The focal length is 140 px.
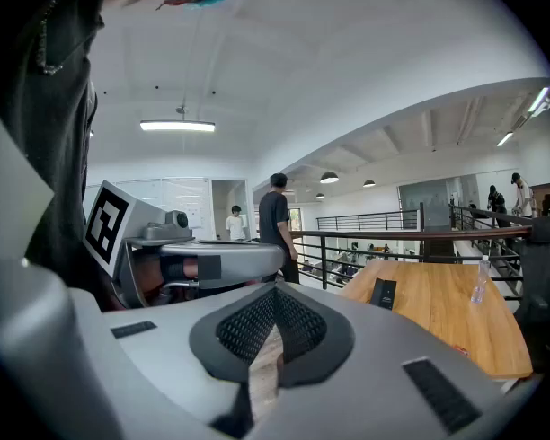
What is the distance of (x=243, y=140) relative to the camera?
3325mm

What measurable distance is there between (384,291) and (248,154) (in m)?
3.771

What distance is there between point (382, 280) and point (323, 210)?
8127 mm

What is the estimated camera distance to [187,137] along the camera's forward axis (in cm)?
257.8

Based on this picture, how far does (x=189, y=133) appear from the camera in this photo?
2526mm

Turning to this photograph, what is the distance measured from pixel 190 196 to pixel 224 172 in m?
0.965

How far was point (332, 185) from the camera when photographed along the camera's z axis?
729.8 cm

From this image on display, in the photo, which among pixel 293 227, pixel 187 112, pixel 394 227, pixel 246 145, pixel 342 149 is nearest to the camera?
pixel 187 112

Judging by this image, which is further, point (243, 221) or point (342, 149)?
point (342, 149)

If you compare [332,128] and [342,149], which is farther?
[342,149]

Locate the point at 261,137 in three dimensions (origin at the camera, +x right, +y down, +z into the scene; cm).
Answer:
(-34.2, -199.6, 300.3)

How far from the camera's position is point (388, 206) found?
5.217 m

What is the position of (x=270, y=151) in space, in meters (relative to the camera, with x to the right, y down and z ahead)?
(-0.107, -1.456, 2.698)

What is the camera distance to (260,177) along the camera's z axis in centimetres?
310.5

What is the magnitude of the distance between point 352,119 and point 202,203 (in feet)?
10.012

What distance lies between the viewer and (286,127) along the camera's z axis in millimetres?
2186

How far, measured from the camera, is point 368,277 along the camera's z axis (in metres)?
0.831

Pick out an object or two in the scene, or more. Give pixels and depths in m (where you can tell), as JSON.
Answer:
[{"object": "clear bottle", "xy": [480, 284]}, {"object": "wooden table", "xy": [439, 306]}, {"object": "metal railing", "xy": [377, 234], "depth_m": 1.219}]
